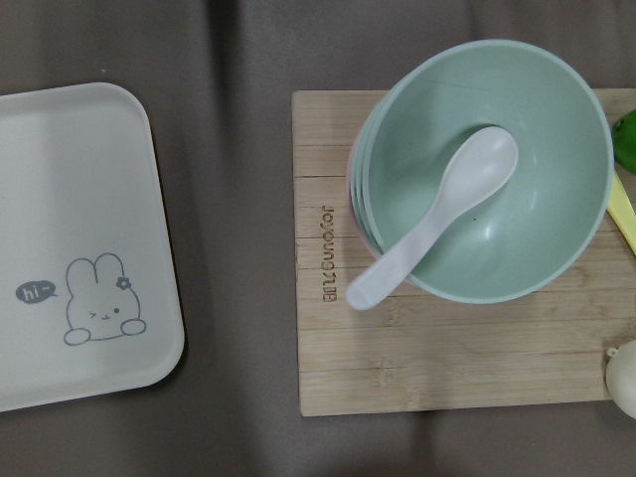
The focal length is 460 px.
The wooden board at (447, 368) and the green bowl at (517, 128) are 0.177 metres apart.
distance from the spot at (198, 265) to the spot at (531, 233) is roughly 0.229 metres
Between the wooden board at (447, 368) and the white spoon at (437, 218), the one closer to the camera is the white spoon.
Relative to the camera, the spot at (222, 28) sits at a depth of 0.347 metres.
